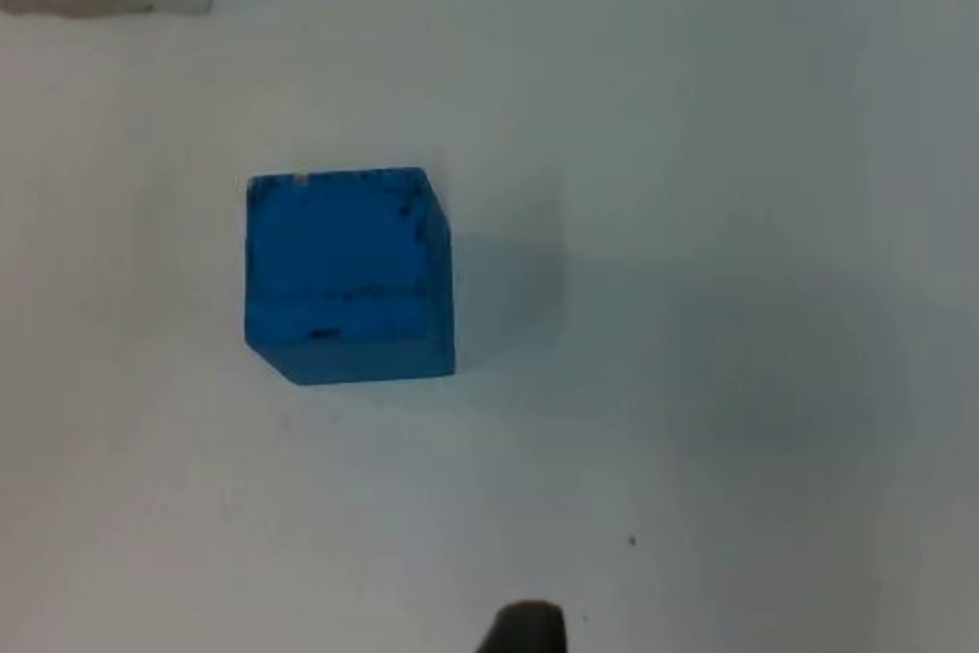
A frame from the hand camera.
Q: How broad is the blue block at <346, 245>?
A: Looks like 0.060 m.
